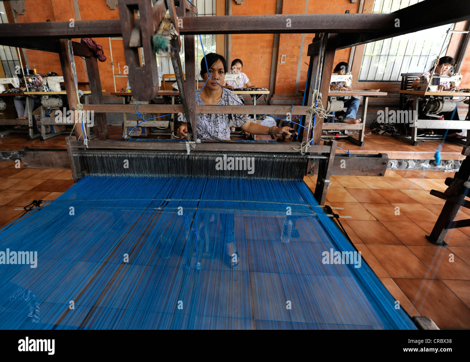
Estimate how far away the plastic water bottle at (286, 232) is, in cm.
123.5
